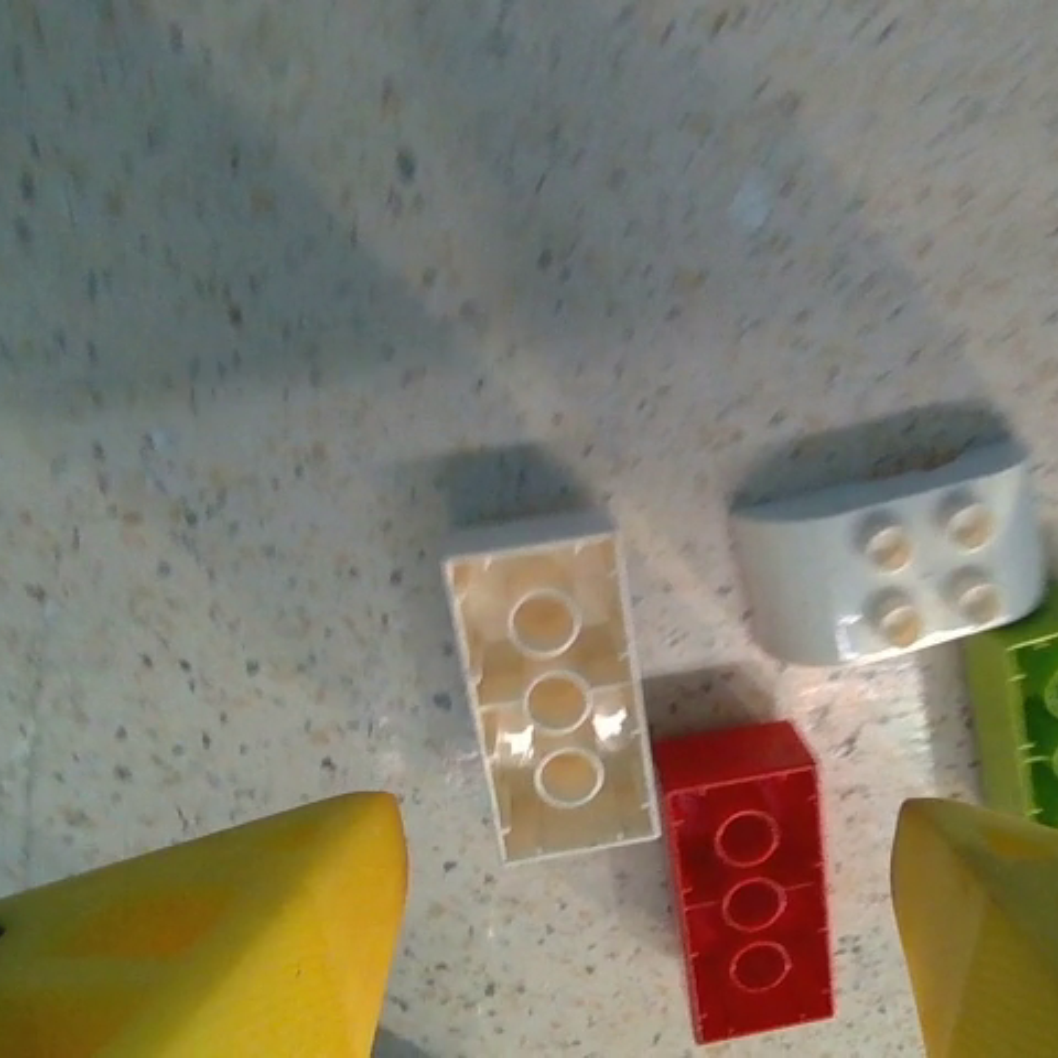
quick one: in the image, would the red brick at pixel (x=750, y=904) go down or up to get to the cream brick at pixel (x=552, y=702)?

Up

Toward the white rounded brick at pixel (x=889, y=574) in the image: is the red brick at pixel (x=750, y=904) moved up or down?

Up

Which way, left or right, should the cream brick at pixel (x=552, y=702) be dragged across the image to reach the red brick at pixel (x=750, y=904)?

Right

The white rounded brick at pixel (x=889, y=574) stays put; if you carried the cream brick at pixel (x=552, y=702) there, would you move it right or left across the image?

Right

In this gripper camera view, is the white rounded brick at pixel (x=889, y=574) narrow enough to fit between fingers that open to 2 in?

Yes

